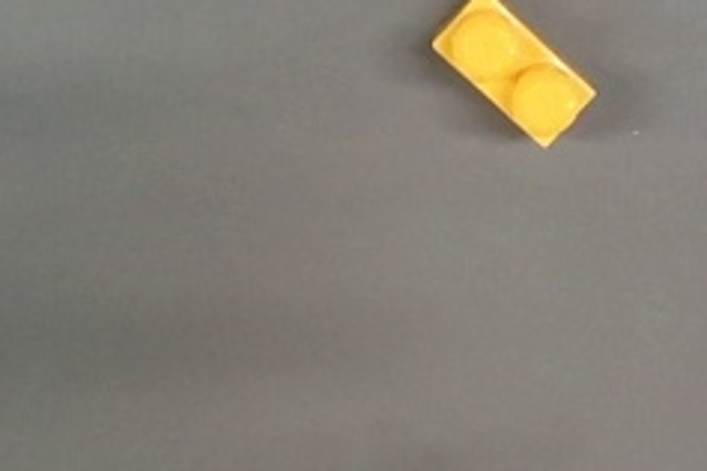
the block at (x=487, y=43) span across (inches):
1.2
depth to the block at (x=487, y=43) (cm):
45.5
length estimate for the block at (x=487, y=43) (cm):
6.2
